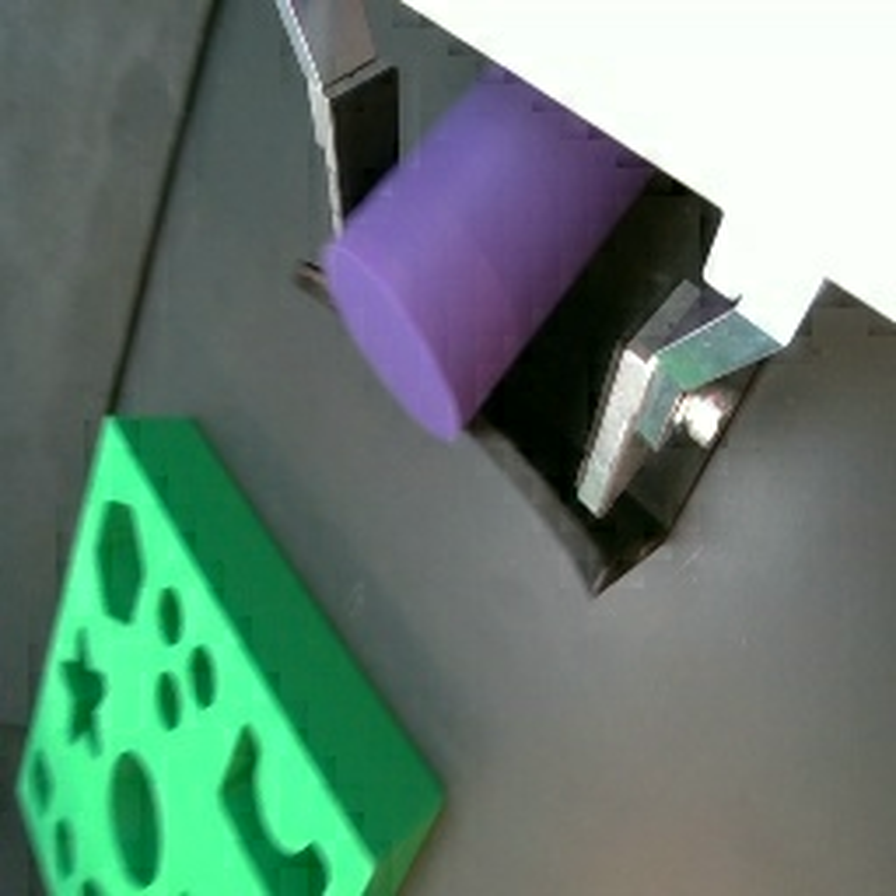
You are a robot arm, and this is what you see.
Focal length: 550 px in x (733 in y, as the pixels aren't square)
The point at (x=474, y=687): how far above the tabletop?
0 mm
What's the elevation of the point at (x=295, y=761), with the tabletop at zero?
50 mm
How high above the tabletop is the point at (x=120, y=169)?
26 mm
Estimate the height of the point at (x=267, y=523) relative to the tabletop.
0 mm
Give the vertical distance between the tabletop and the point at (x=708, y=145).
124 mm
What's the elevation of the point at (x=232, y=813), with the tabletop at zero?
47 mm
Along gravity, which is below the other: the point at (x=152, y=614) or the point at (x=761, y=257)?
The point at (x=152, y=614)
